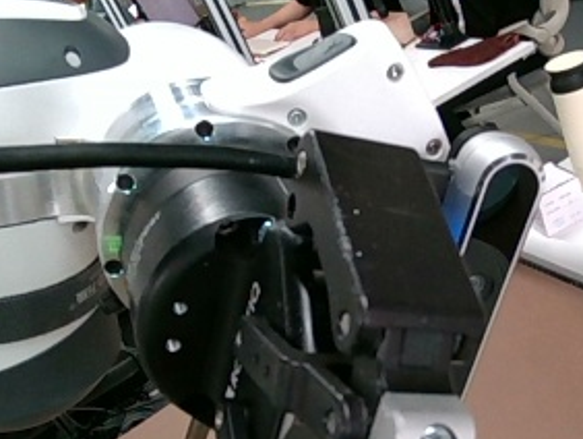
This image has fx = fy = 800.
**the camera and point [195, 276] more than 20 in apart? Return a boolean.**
false

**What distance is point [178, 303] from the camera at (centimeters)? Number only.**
23.5

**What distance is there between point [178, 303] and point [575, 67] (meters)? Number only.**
1.108

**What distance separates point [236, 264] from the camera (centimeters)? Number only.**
22.8

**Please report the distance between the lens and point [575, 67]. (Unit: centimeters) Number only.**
120.9

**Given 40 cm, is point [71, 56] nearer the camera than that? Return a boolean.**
true

